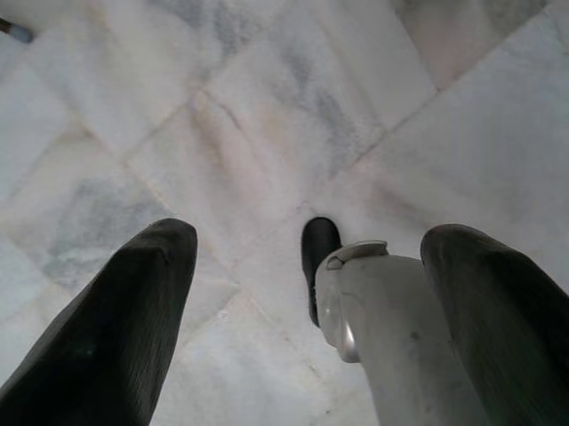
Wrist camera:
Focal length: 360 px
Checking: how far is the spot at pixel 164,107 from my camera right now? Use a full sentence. In this image, the depth of the spot at pixel 164,107 is roughly 25.1in.
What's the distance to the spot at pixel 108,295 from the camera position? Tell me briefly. The depth at the spot at pixel 108,295 is 2.4in.
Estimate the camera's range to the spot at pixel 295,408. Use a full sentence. Relative to the camera, the spot at pixel 295,408 sits at a depth of 25.6in.
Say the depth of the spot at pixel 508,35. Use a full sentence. The spot at pixel 508,35 lies at roughly 24.2in from the camera.
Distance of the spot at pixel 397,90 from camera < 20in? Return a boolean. false
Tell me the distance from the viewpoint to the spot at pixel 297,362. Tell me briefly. The depth at the spot at pixel 297,362 is 25.4in.
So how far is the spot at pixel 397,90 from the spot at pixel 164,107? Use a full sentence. Measured in 3D, the distance from the spot at pixel 397,90 to the spot at pixel 164,107 is 16.2in.
